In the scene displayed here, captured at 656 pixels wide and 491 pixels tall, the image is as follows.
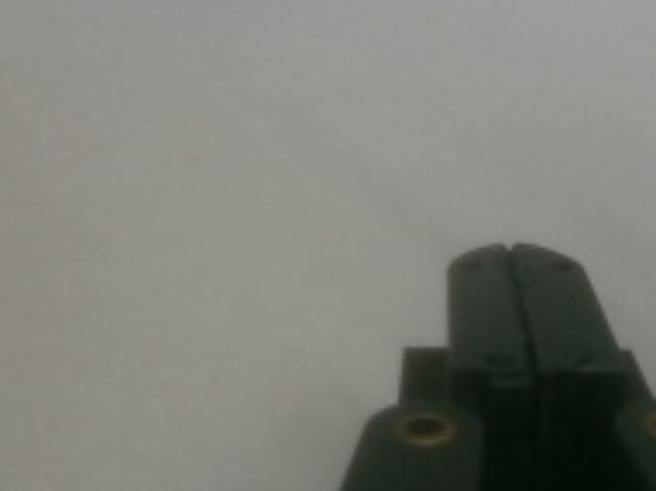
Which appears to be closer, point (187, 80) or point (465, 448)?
point (465, 448)

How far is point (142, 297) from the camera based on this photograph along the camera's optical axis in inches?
6.77

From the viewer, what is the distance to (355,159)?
18.7 cm

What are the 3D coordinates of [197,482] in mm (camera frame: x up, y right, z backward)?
(-46, -24, -148)

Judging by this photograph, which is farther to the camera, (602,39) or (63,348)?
(602,39)

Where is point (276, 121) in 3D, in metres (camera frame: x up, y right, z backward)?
(0.032, -0.012, -0.196)

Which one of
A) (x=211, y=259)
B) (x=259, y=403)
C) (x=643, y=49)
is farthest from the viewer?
(x=643, y=49)

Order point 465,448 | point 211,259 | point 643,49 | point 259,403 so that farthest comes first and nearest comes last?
point 643,49 > point 211,259 > point 259,403 > point 465,448

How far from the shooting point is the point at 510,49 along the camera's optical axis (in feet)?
0.667

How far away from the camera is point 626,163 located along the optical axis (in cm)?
17.9

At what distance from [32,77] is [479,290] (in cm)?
16.2

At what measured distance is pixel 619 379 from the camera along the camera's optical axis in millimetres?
75

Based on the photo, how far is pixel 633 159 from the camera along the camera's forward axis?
0.589ft

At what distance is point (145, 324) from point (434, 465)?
0.372 ft

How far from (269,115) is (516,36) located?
73mm

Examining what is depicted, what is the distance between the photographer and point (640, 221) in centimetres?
16.9

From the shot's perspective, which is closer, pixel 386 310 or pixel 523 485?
pixel 523 485

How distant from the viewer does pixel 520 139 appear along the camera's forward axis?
0.186 metres

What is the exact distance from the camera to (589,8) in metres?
0.210

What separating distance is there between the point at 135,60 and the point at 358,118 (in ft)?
0.212

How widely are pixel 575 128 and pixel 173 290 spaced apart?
0.106 metres

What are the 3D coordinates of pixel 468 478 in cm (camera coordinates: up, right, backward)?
(-2.0, 1.2, -6.3)

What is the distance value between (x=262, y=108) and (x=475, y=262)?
108 millimetres
